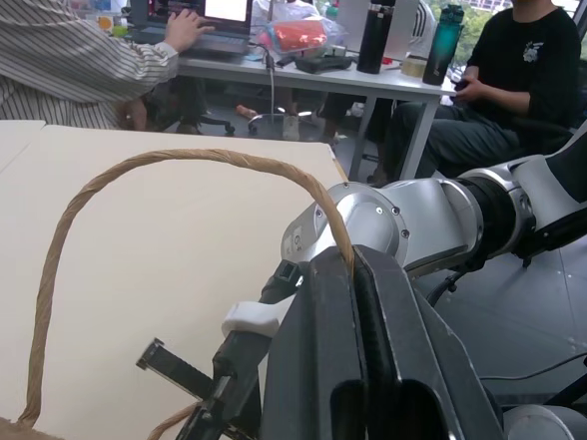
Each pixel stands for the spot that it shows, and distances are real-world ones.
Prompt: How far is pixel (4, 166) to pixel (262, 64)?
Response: 0.686 m

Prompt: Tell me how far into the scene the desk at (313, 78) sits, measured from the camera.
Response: It's 1.010 m away.

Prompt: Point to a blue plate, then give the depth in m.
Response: I can't find the blue plate in this picture.

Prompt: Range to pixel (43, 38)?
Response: Estimated at 0.763 m.

